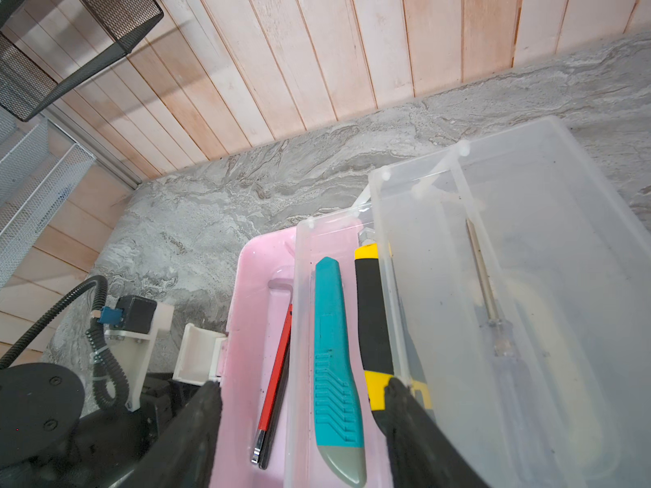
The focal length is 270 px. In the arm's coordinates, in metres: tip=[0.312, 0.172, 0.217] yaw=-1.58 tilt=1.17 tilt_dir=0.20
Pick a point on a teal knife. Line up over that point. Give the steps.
Teal knife: pixel (336, 399)
Spot straight below the gripper: (376, 425)
Gap right in the image ≈ -0.024 m
Gap up in the image ≈ 0.016 m
Image right, in the arm's axes = (cos(yaw), sin(yaw)) = (cos(-1.58), sin(-1.58)) = (-0.009, -1.000)
Image up, in the arm's axes = (-sin(yaw), cos(yaw)) = (1.000, -0.009)
Move = gap right × image right + gap up × image up = -0.024 × (-0.009, -1.000) + 0.016 × (1.000, -0.009) = (0.016, 0.024) m
New position = tip + move = (0.312, 0.172) + (0.016, 0.024) = (0.328, 0.196) m
Length of the move = √(0.016² + 0.024²) = 0.029 m
Lined up before the move (within 0.02 m)? 0.029 ≥ 0.02, so no
